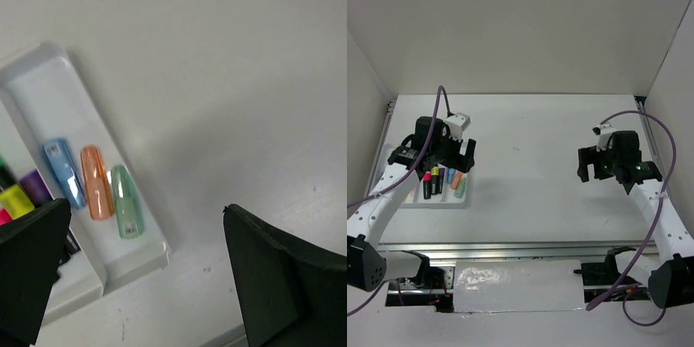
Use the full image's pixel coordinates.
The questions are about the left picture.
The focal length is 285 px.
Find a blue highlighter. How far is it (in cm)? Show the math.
Position in the image: (66, 172)
Edges: (51, 139), (80, 208)
Apparent size = sqrt((80 - 51)**2 + (208 - 139)**2) = 75 px
Actual size ~ 8.5 cm
Depth = focal length * actual size / apparent size = 285 * 8.5 / 75 = 32.3 cm
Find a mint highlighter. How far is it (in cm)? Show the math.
Position in the image: (126, 210)
Edges: (118, 165), (133, 237)
Apparent size = sqrt((133 - 118)**2 + (237 - 165)**2) = 74 px
Actual size ~ 8.5 cm
Depth = focal length * actual size / apparent size = 285 * 8.5 / 74 = 32.7 cm
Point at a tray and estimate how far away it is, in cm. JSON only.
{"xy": [34, 94], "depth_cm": 32.5}
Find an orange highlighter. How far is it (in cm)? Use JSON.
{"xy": [96, 182], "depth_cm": 31.5}
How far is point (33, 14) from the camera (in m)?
0.321
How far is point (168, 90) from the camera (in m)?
0.332
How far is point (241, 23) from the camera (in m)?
0.330
